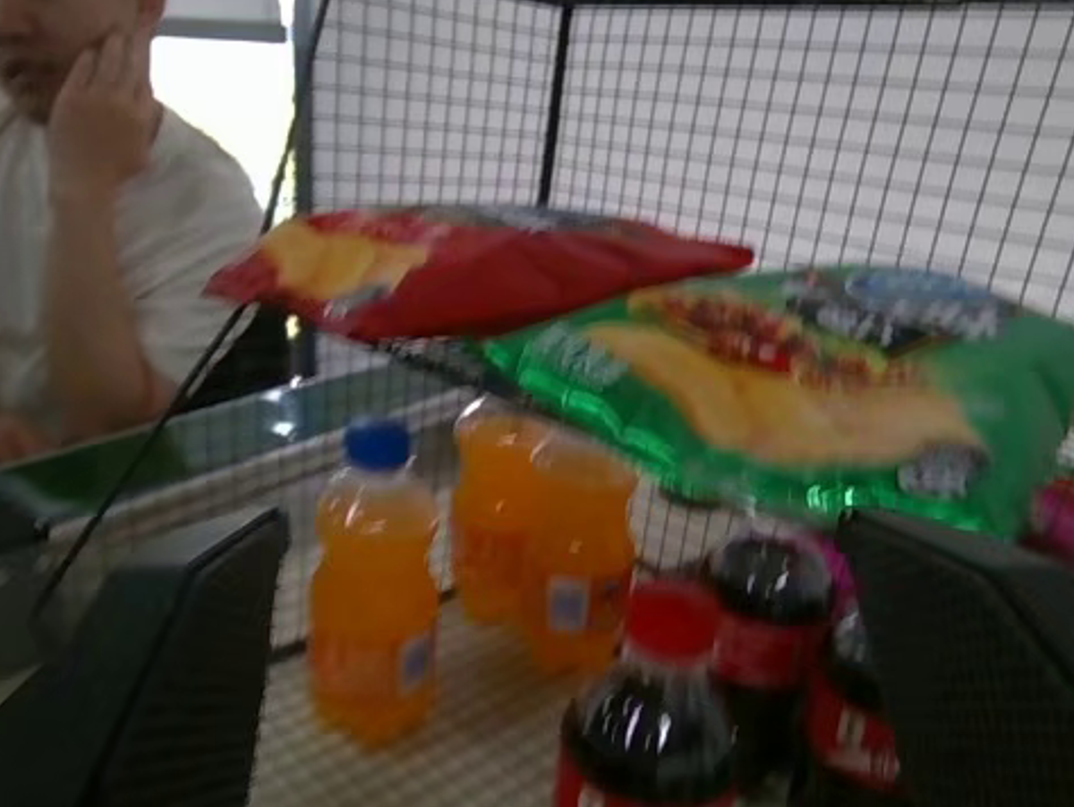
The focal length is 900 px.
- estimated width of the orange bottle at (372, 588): 5.5 centimeters
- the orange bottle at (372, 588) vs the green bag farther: the orange bottle
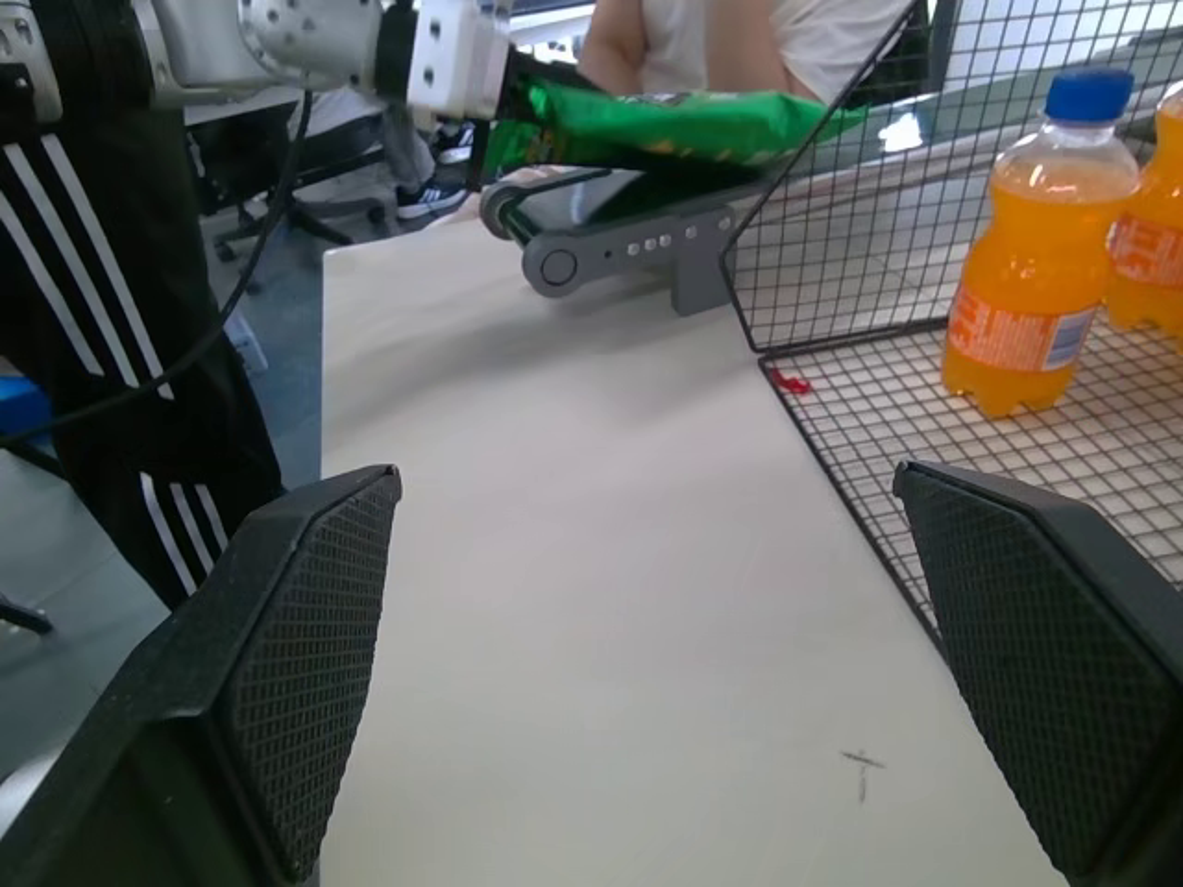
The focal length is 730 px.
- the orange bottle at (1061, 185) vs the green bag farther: the green bag
